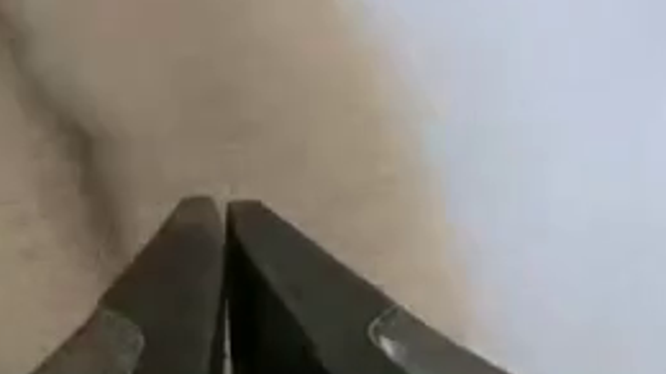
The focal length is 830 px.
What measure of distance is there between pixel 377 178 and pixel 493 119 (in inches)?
1.36

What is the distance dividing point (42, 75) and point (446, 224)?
0.101 m

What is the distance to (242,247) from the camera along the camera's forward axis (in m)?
0.091

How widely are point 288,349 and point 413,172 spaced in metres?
0.128

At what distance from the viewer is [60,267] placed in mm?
164

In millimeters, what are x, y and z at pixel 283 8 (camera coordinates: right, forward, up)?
(-11, 181, 39)

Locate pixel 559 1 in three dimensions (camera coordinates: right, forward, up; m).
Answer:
(0.055, 0.219, 0.047)

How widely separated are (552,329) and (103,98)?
124mm

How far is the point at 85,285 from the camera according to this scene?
16.6 cm

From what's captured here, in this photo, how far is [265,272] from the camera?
8.5cm

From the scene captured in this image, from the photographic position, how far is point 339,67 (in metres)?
0.191

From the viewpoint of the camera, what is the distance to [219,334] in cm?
7.4

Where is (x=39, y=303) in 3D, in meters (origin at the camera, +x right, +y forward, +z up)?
(-0.059, 0.163, -0.024)

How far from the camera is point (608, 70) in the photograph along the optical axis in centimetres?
22.6

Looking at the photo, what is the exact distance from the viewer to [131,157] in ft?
0.549

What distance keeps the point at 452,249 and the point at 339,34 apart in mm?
58

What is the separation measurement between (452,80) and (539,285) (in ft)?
0.179

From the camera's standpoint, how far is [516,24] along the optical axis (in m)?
0.213
